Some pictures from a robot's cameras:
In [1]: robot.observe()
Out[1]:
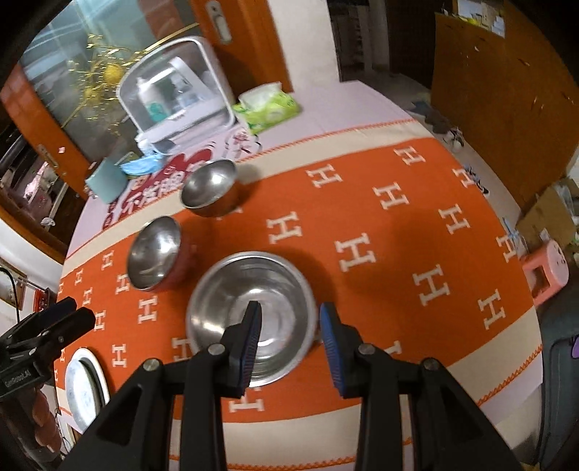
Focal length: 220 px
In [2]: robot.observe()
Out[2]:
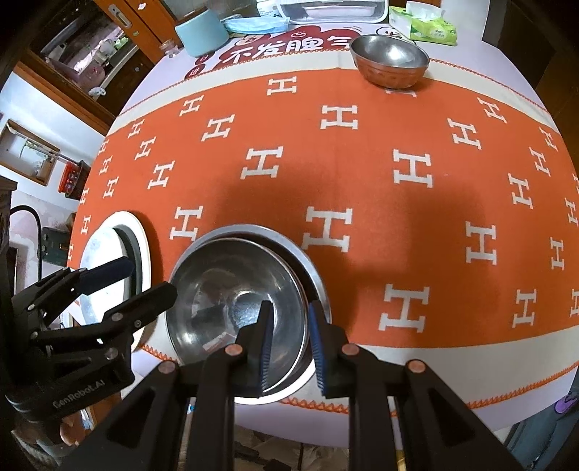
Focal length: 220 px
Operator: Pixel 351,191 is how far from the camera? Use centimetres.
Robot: 21.3
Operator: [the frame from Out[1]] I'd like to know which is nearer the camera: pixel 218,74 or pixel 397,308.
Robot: pixel 397,308
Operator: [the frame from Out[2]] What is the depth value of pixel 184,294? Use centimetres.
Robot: 17.0
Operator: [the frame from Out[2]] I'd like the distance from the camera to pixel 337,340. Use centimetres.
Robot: 8.9
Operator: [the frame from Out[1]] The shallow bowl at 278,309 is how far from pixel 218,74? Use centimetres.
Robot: 52.1
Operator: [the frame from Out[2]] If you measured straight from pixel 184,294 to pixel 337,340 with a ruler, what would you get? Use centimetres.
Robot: 13.7
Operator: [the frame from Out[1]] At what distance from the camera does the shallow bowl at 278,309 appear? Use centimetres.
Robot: 26.0
